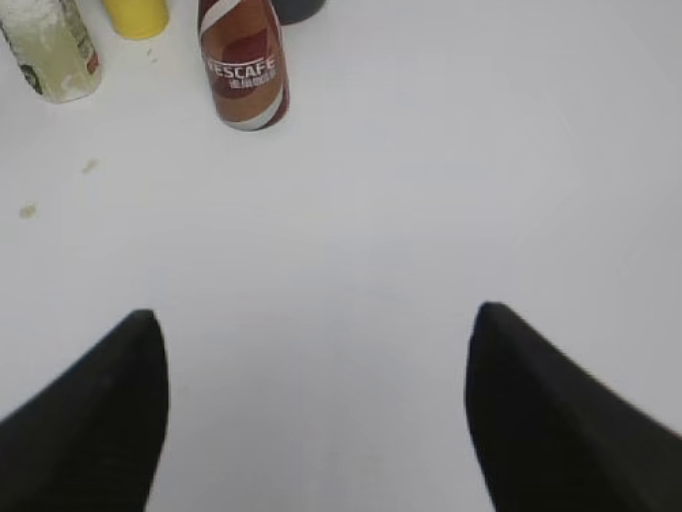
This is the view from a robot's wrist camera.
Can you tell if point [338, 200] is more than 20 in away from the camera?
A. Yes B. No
B.

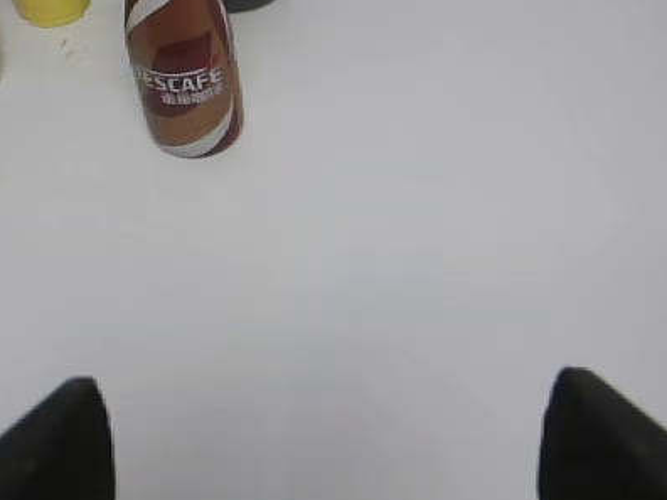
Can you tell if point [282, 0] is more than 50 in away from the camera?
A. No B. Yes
A.

